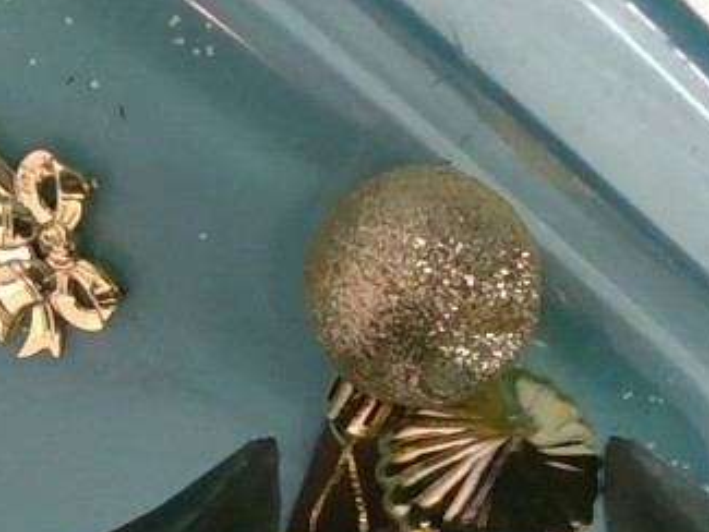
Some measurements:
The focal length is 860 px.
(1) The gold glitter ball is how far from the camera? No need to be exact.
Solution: Approx. 12 centimeters
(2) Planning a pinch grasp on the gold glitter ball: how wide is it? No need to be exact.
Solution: Approx. 4 centimeters
